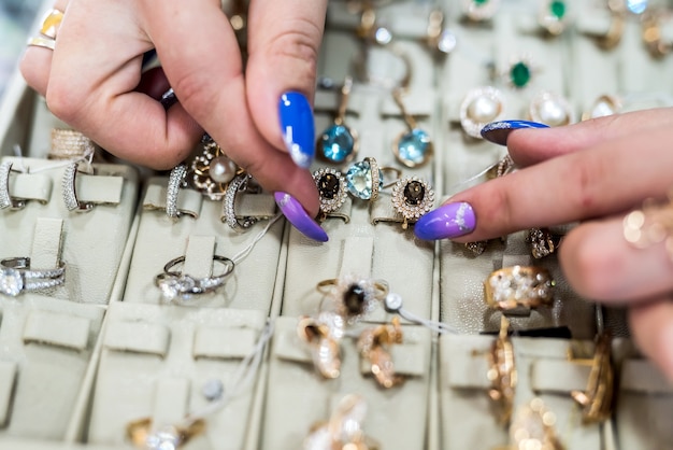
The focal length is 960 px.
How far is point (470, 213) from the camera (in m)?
0.243
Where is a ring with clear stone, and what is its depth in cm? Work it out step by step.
Position in the image: (188, 282)
Edge pixels: (157, 286), (232, 271)
Apparent size = √((232 − 157)² + (286 − 271)²) = 76 px
Physical size ≈ 2.0 cm
Depth = focal length × physical size / apparent size = 960 × 2.0 / 76 = 25.3 cm
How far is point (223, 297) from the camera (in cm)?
25.3
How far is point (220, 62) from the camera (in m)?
0.232
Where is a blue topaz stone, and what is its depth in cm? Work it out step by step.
Position in the image: (364, 180)
Edge pixels: (364, 158), (364, 199)
Apparent size = 199 − 158 = 41 px
Physical size ≈ 1.1 cm
Depth = focal length × physical size / apparent size = 960 × 1.1 / 41 = 25.8 cm
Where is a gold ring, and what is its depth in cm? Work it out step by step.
Position in the image: (518, 287)
Edge pixels: (484, 291), (555, 283)
Apparent size = √((555 − 484)² + (291 − 283)²) = 71 px
Physical size ≈ 1.8 cm
Depth = focal length × physical size / apparent size = 960 × 1.8 / 71 = 24.3 cm
